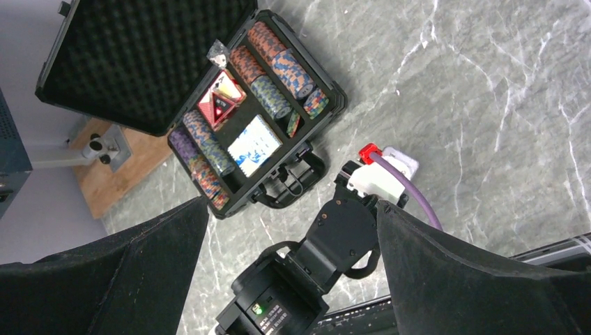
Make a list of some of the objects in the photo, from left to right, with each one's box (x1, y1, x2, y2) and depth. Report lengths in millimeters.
1. black poker chip case: [36, 0, 347, 218]; 514 mm
2. poker chip stack: [169, 127, 229, 209]; 568 mm
3. poker chip stack: [183, 110, 235, 177]; 558 mm
4. clear plastic bag: [207, 40, 230, 70]; 518 mm
5. poker chip stack: [230, 45, 292, 119]; 481 mm
6. poker chip stack: [286, 111, 301, 138]; 480 mm
7. poker chip stack: [304, 89, 329, 119]; 449 mm

